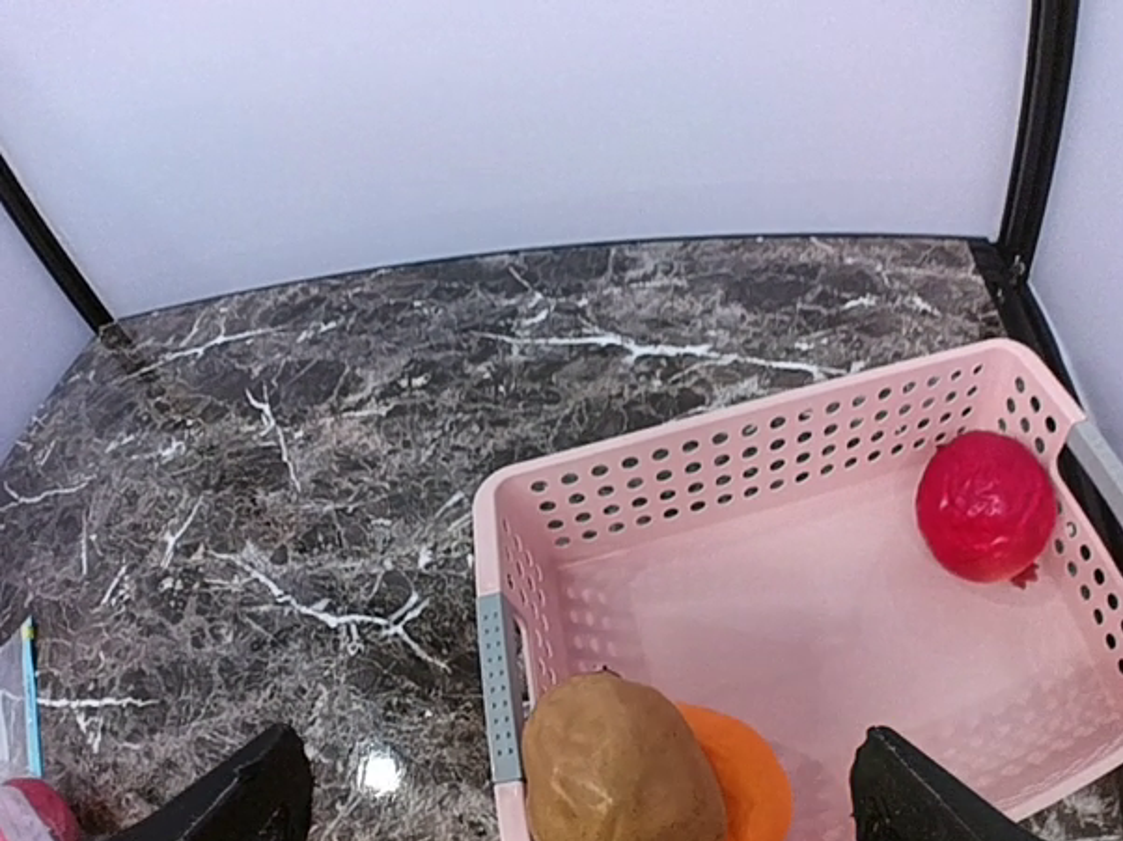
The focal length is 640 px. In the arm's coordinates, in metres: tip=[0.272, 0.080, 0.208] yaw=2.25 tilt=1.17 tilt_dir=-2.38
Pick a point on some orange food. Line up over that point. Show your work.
Orange food: at (756, 791)
Going straight down, the gripper lands at: (644, 833)
Offset right in the image ≈ 0.036 m
Offset up in the image ≈ 0.018 m
Image right, in the arm's axes = (cos(yaw), sin(yaw)) = (cos(2.25), sin(2.25)) = (-0.628, 0.778)
Image up, in the arm's axes = (-sin(yaw), cos(yaw)) = (-0.778, -0.628)
Move = offset right * image right + offset up * image up = 0.036 * (-0.628, 0.778) + 0.018 * (-0.778, -0.628) = (-0.037, 0.017) m
New position = tip + move = (0.272, 0.080) + (-0.037, 0.017) = (0.235, 0.097) m
Length of the move = sqrt((-0.037)^2 + 0.017^2) = 0.041 m
Lined up before the move (within 0.02 m)? 0.041 >= 0.02, so no
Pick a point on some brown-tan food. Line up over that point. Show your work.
Brown-tan food: at (623, 797)
Going straight down, the gripper lands at: (644, 833)
Offset right in the image ≈ -0.005 m
Offset up in the image ≈ 0.011 m
Image right, in the arm's axes = (cos(yaw), sin(yaw)) = (cos(2.25), sin(2.25)) = (-0.628, 0.778)
Image up, in the arm's axes = (-sin(yaw), cos(yaw)) = (-0.778, -0.628)
Move = offset right * image right + offset up * image up = -0.005 * (-0.628, 0.778) + 0.011 * (-0.778, -0.628) = (-0.005, -0.011) m
New position = tip + move = (0.272, 0.080) + (-0.005, -0.011) = (0.267, 0.069) m
Length of the move = sqrt((-0.005)^2 + (-0.011)^2) = 0.012 m
Lined up before the move (within 0.02 m)? 0.012 < 0.02, so yes
